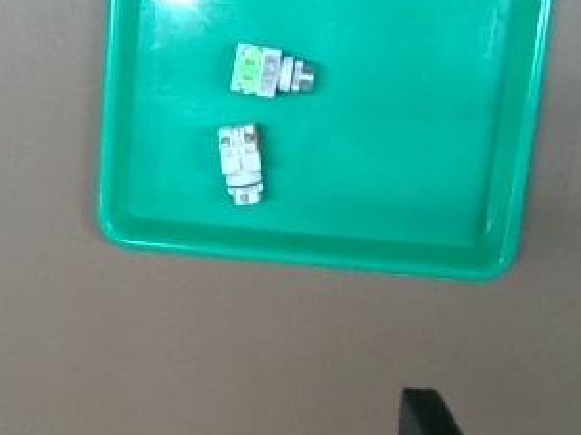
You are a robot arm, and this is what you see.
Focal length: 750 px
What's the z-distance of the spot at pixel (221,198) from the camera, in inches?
I'd estimate 24.4in.

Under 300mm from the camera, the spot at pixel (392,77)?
nope

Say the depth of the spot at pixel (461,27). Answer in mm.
That's 591mm.

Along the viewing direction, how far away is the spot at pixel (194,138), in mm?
Close to 606mm.

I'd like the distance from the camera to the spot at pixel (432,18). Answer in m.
About 0.588m.

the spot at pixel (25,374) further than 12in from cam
yep

